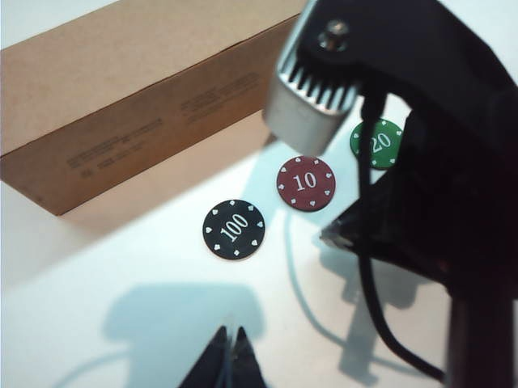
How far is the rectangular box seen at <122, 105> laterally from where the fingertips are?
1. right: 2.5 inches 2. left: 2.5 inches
2
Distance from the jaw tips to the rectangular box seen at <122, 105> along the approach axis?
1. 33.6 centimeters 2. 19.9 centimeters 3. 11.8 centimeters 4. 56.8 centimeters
3
